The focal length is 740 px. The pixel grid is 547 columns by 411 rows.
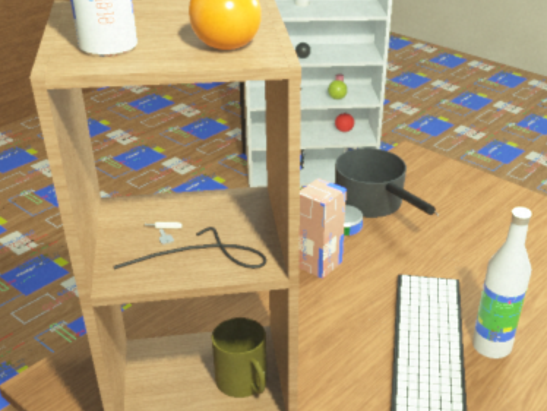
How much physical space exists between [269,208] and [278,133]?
199 mm

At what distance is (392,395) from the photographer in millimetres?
1250

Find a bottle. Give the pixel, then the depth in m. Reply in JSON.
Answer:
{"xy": [503, 291], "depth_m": 1.256}

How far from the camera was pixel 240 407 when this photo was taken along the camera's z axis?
123.6 cm

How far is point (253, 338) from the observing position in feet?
4.226

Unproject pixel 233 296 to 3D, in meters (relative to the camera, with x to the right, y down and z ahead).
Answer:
(-0.081, 0.185, 1.505)

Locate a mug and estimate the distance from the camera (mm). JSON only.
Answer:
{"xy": [240, 367], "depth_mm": 1215}

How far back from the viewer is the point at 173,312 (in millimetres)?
1466

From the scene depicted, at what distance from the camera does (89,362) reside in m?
1.355

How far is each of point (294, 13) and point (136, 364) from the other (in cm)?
175.7

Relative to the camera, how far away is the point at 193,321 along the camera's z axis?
1.443m

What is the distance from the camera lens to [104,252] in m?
1.088

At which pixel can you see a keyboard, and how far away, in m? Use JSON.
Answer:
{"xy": [429, 363], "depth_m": 1.313}

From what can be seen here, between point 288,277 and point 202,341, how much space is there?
1.348 feet

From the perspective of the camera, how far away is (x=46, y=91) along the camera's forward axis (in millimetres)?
842

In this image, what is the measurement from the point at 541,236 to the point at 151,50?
1.112 metres

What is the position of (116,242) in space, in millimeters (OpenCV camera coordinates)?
(-229, 55, 1109)

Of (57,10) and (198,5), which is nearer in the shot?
(198,5)
